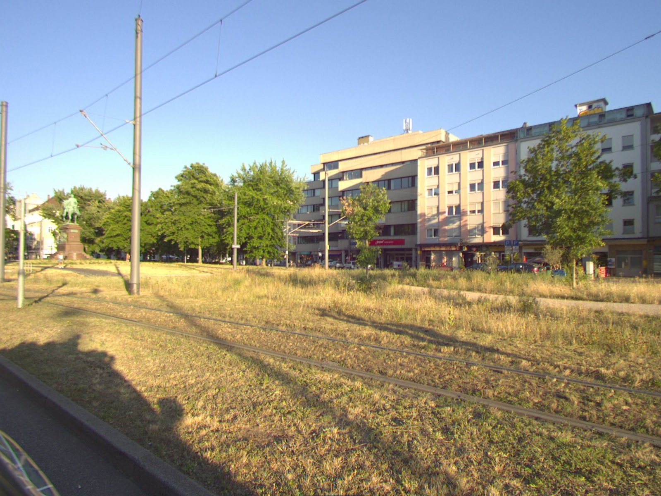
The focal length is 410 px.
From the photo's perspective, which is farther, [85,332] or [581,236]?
[581,236]

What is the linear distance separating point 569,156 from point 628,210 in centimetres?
1104

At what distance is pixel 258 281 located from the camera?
23.3 metres

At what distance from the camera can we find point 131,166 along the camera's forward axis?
17073 mm

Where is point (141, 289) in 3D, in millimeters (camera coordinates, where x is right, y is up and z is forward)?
(-8637, -1822, 19041)

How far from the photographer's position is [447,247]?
5756 centimetres

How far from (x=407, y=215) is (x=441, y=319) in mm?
59817

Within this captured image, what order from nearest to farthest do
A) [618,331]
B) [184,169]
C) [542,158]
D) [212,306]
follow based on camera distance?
[618,331] < [212,306] < [542,158] < [184,169]

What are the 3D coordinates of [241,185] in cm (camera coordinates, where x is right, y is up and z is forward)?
(-1325, 914, 6192)

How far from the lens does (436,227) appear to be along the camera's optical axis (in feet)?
194

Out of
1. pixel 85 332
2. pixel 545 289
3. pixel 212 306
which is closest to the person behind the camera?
pixel 85 332

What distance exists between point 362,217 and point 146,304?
29.7ft

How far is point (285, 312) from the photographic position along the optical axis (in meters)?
11.6

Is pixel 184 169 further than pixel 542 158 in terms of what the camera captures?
Yes

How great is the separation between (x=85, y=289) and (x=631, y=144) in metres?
51.7

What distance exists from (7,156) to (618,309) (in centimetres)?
3295

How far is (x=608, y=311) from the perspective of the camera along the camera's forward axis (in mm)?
11047

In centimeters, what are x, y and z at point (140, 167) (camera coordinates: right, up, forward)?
(-794, 327, 1736)

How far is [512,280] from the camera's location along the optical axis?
69.0 ft

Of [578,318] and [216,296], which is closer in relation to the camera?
[578,318]

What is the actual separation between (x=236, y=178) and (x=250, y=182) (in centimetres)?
286

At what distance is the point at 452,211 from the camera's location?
188 ft

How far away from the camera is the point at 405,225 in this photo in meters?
69.3
